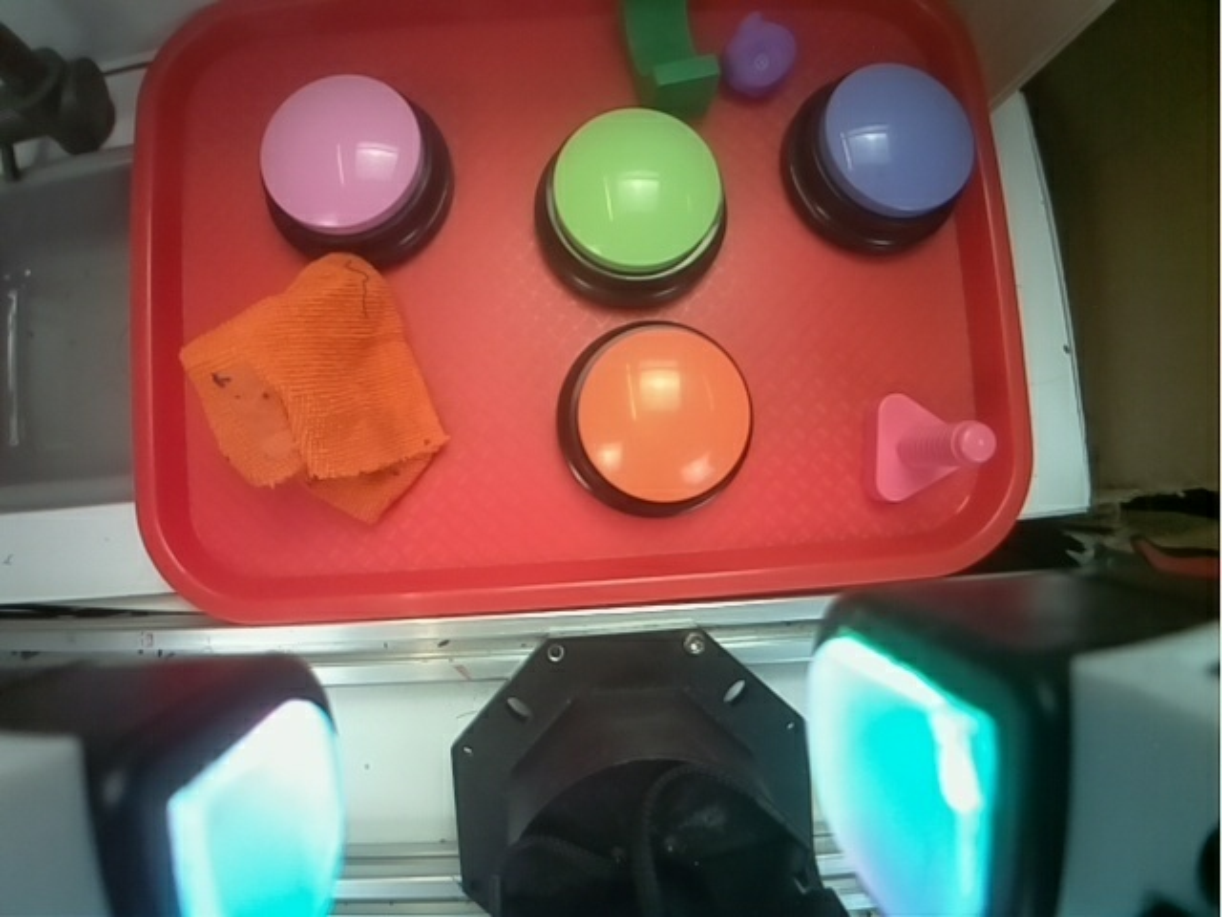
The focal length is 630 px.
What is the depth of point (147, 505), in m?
0.269
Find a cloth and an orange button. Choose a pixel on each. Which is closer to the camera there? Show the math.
Cloth: pixel (317, 392), depth ≈ 23.1 cm
Orange button: pixel (659, 411), depth ≈ 25.9 cm
Comparison: 23.1 < 25.9
Closer to the camera: cloth
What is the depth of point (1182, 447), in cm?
25.8
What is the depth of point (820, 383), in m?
0.290
